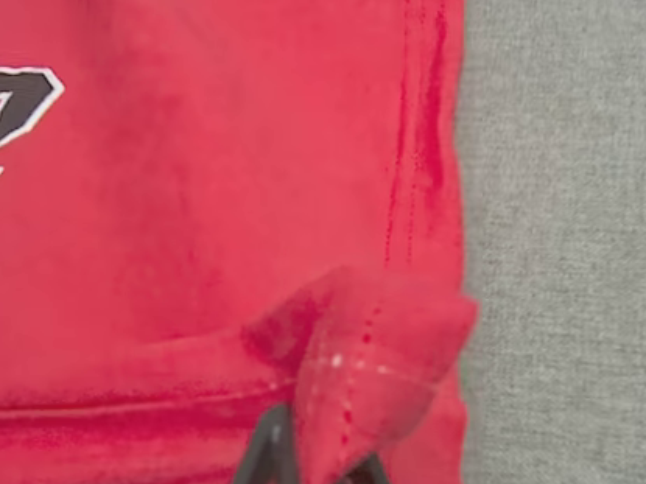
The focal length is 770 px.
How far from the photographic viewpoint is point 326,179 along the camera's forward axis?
201 millimetres

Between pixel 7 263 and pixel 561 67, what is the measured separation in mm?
160

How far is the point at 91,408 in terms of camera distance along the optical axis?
0.151 meters

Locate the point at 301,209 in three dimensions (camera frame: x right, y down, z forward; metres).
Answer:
(-0.006, -0.008, 0.192)

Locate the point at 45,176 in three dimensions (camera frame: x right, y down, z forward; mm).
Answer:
(-80, -19, 221)

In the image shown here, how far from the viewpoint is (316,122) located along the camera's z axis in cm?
21.7

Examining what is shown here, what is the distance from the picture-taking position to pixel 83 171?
0.721ft

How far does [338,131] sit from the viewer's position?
21.4 cm

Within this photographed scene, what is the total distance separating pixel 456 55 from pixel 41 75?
0.132 metres

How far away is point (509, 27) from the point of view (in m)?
0.238

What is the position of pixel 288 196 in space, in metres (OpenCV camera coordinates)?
(-0.009, -0.011, 0.195)

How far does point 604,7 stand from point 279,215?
121 mm

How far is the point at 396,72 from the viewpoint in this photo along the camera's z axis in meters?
0.226

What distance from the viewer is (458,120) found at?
21.6 cm

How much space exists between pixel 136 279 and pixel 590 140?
0.121 metres

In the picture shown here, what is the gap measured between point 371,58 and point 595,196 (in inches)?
3.06

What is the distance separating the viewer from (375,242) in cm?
18.6
